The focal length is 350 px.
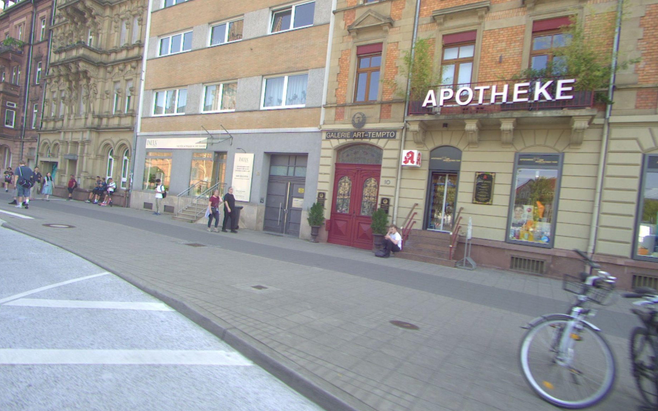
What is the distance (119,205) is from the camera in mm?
22065

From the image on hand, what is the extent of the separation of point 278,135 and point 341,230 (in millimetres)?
5219

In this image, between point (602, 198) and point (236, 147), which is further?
point (236, 147)

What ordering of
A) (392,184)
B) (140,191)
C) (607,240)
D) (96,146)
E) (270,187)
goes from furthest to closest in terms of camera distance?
(96,146)
(140,191)
(270,187)
(392,184)
(607,240)

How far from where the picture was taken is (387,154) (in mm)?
13019

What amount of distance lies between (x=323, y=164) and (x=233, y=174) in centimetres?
524

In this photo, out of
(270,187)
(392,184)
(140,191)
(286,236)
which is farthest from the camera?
(140,191)

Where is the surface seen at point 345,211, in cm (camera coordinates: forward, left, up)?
(1421, -69, -22)

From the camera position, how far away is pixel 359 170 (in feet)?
45.6

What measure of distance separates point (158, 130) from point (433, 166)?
16078 millimetres

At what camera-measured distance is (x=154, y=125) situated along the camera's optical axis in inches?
817

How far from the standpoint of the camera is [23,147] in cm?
3001

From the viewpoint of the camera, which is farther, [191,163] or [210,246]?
[191,163]

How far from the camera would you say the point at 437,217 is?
1495 centimetres

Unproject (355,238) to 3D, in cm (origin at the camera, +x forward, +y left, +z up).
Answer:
(1388, -105, -126)

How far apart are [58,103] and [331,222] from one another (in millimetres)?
26343

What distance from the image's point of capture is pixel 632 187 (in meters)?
9.43

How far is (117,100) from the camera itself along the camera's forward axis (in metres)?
24.0

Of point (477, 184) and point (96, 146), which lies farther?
point (96, 146)

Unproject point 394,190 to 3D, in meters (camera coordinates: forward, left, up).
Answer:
(12.85, -2.38, 0.52)

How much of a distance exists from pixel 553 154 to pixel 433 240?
424cm

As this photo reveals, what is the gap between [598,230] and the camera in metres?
9.77

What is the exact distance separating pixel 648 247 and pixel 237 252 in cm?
1142
